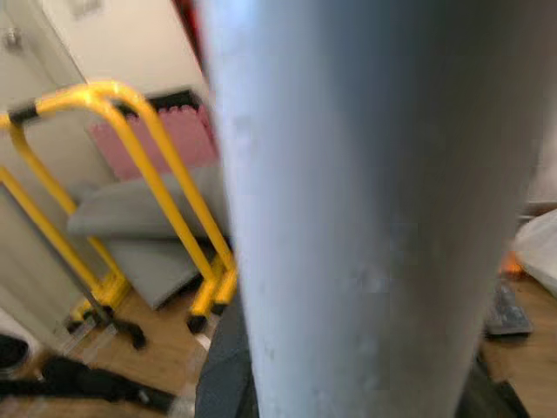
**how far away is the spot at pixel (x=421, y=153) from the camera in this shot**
approx. 3.5 inches

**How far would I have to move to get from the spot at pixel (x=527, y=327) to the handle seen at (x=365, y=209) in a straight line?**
approx. 37.8 inches

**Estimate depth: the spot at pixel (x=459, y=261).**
approx. 3.7 inches

